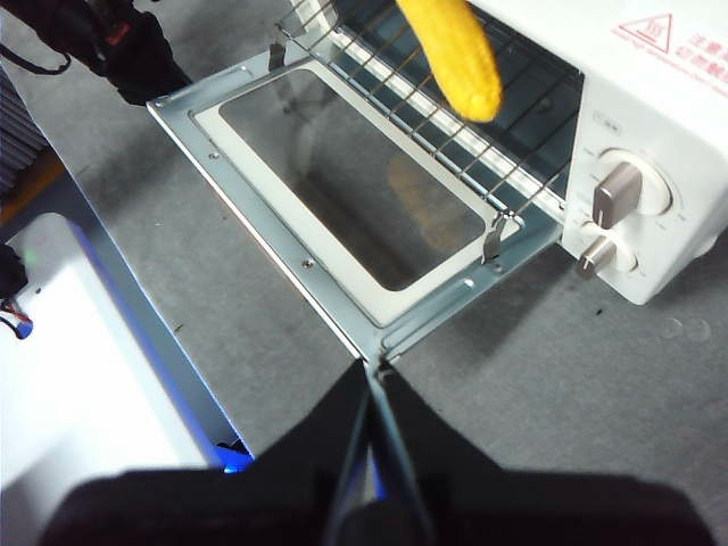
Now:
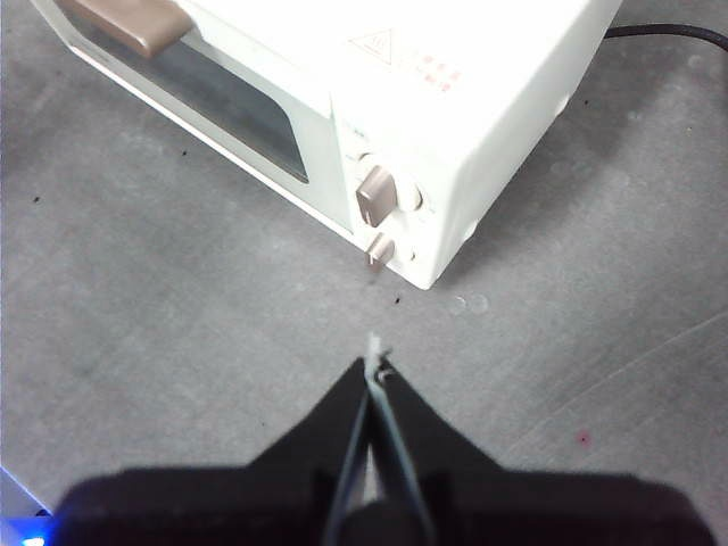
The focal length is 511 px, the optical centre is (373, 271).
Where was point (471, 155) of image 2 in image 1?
out of view
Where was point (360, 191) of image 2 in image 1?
[600, 188]
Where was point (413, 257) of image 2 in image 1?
[635, 267]
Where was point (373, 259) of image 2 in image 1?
[589, 264]
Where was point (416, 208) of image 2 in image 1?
[662, 213]
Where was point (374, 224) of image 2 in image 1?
[606, 226]
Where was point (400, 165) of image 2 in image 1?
[657, 162]
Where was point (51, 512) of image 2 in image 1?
[247, 446]
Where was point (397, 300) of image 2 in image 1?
[599, 311]
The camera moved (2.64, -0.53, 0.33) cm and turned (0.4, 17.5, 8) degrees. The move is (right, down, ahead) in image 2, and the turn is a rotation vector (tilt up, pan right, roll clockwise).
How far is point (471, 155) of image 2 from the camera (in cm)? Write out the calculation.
Match in image 1: out of view, so can't triangulate
Depth by eye ~ 20.0 cm
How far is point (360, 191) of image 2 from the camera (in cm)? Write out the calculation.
Match in image 1: (600, 188)
Lens distortion: small
Without the rotation = (600, 188) rotated by (-0.4, -17.5, -8) degrees = (419, 180)
Parallax in x = 419 - 360 = 59 px
Pixels from centre = 419 - 373 = 46 px
Depth = (focal length * move right - pixels from centre * move ahead) / parallax = (511 * 2.64 - 46 * 0.33) / 59 = (1349.04 - 15.18) / 59 = 1333.86 / 59 = 22.6 cm
